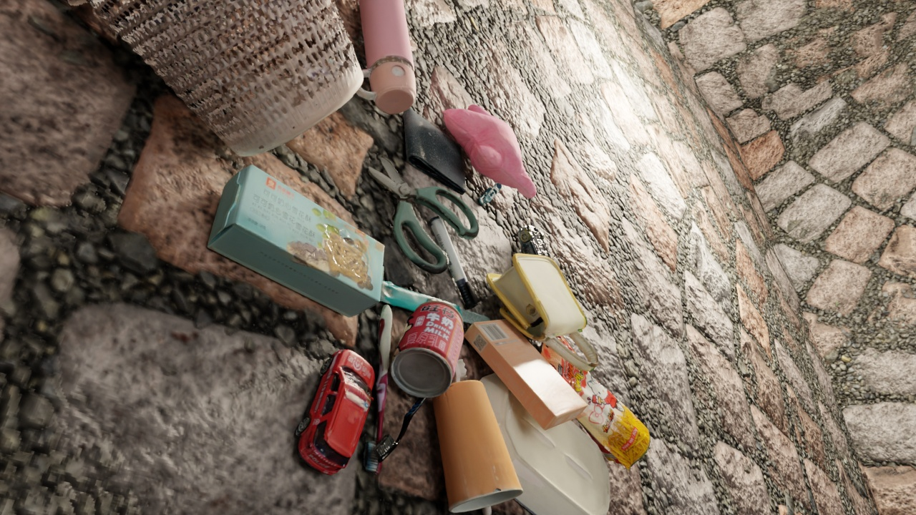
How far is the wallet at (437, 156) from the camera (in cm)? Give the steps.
Edges: (405, 111), (464, 193)
Physical size ≈ 14.6 cm
Size in pixels = √((464 − 405)² + (193 − 111)²) = 101 px
Focal length ≈ 660 px
Depth = focal length × physical size ÷ size in pixels = 660 × 14.6 ÷ 101 = 95.4 cm
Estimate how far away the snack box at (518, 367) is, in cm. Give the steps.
Edges: (477, 322), (569, 420)
Physical size ≈ 16.8 cm
Size in pixels = √((569 − 477)² + (420 − 322)²) = 134 px
Depth = focal length × physical size ÷ size in pixels = 660 × 16.8 ÷ 134 = 82.7 cm
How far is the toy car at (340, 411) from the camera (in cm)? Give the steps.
Edges: (362, 357), (312, 467)
Physical size ≈ 11.1 cm
Size in pixels = √((362 − 312)² + (467 − 357)²) = 121 px
Depth = focal length × physical size ÷ size in pixels = 660 × 11.1 ÷ 121 = 60.5 cm
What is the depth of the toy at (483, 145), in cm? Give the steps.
Edges: (465, 108), (528, 198)
Physical size ≈ 17.0 cm
Size in pixels = √((528 − 465)² + (198 − 108)²) = 110 px
Depth = focal length × physical size ÷ size in pixels = 660 × 17.0 ÷ 110 = 102.0 cm
